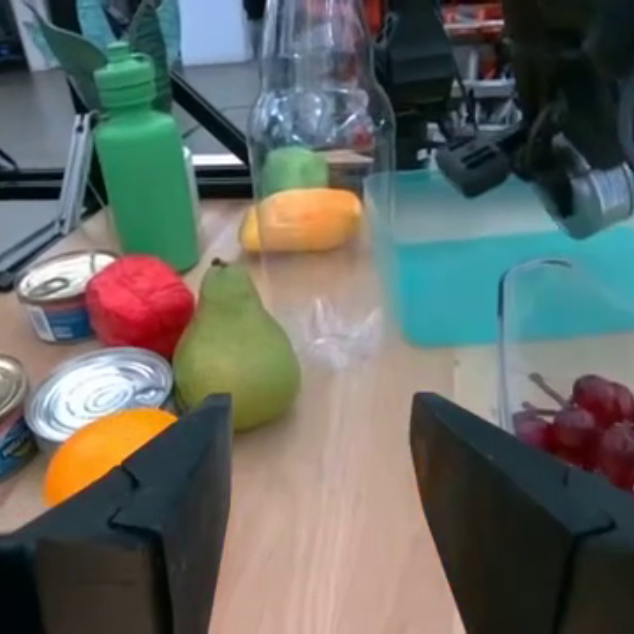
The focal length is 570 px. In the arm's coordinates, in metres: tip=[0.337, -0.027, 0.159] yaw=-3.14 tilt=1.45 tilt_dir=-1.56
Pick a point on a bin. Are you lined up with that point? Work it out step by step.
Bin: pixel (580, 280)
Spot straight below the gripper: below the picture
Gap right in the picture ≈ 0.184 m
Gap up in the picture ≈ 0.250 m
Picture right, in the arm's axes = (cos(yaw), sin(yaw)) = (cos(-3.14), sin(-3.14)) = (-1.000, -0.002)
Picture up, in the arm's axes = (-sin(yaw), cos(yaw)) = (0.002, -1.000)
Move = gap right × picture right + gap up × picture up = 0.184 × (-1.000, -0.002) + 0.250 × (0.002, -1.000) = (-0.183, -0.250) m
Goal = tip + move = (0.337, -0.027) + (-0.183, -0.250) = (0.154, -0.277) m
Length of the move = √((-0.183)² + (-0.250)²) = 0.310 m
Lined up (within 0.02 m)? 0.310 ≥ 0.02, so no
